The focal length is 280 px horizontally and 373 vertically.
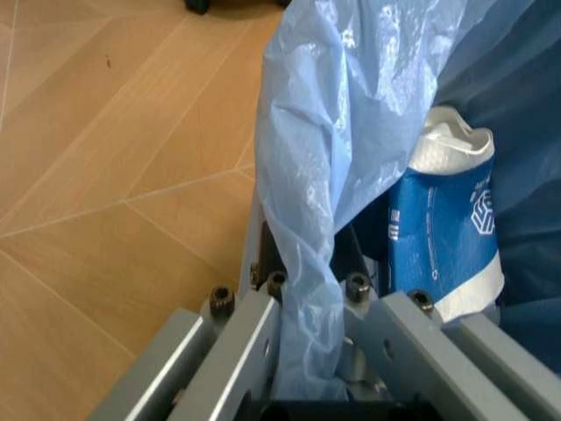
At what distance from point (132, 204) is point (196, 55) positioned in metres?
0.308

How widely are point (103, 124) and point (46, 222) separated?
0.171 metres

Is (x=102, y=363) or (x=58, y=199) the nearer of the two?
(x=102, y=363)

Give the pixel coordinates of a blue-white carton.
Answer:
(451,237)

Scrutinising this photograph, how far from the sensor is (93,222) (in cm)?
47.6

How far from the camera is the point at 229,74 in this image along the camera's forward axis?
637mm

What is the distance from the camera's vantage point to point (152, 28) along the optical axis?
669mm

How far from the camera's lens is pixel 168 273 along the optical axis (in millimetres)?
457

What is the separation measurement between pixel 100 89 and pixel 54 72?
4.17 inches

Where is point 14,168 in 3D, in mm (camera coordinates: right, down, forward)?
(-471, -58, 501)

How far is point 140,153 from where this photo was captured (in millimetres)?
536

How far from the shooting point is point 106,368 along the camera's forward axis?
15.73 inches

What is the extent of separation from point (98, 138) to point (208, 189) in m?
0.230

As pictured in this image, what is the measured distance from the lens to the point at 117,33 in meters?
0.652

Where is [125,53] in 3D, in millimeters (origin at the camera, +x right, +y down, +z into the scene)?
(-343, -265, 630)

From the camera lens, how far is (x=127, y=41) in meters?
0.645

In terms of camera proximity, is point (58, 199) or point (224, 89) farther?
point (224, 89)

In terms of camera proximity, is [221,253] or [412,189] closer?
[412,189]
